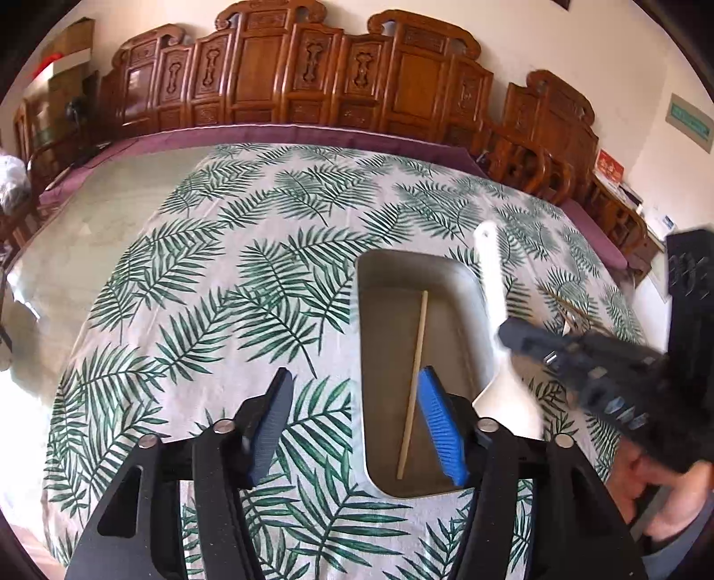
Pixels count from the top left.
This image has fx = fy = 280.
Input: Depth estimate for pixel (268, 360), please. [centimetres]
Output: 22.6
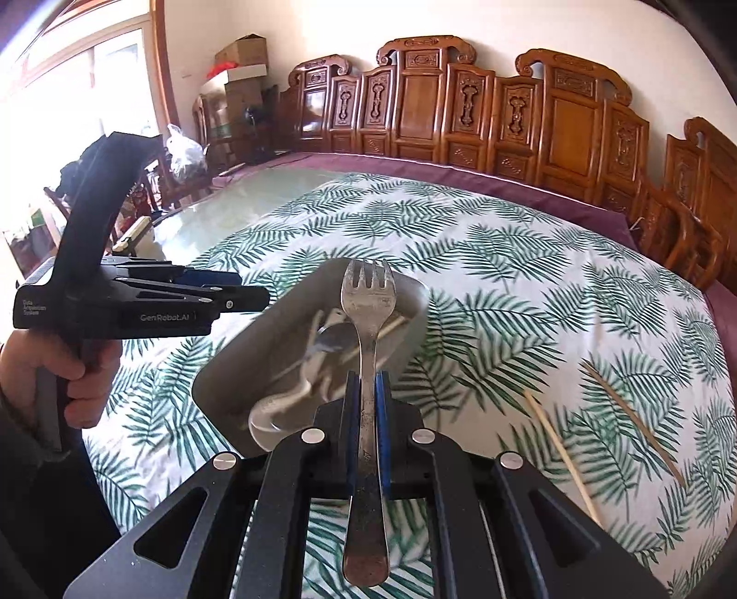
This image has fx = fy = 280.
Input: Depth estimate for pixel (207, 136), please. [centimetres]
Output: 140.3
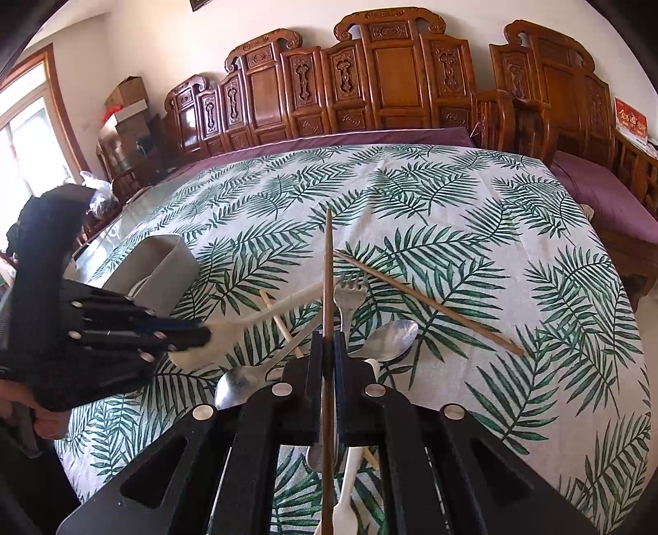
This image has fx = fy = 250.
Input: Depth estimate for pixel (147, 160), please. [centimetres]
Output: 138.4
